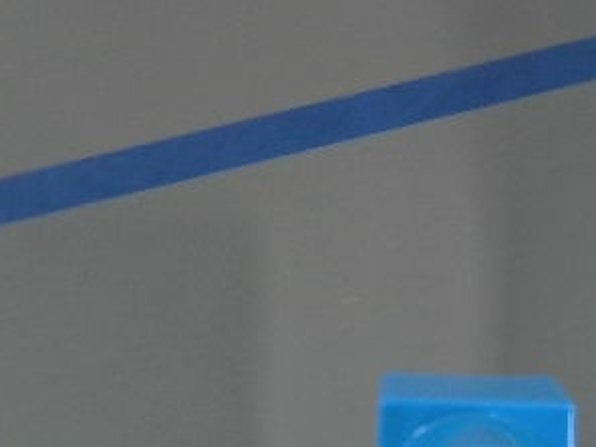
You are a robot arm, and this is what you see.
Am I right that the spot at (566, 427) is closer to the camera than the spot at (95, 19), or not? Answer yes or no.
Yes.
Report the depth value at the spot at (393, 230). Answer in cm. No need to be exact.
24
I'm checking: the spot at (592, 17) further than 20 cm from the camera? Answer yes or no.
Yes.
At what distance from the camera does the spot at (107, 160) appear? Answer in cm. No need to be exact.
23
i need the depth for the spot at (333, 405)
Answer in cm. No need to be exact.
24
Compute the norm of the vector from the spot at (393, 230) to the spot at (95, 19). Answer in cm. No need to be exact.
9
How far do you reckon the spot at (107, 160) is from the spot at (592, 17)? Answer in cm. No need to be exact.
13
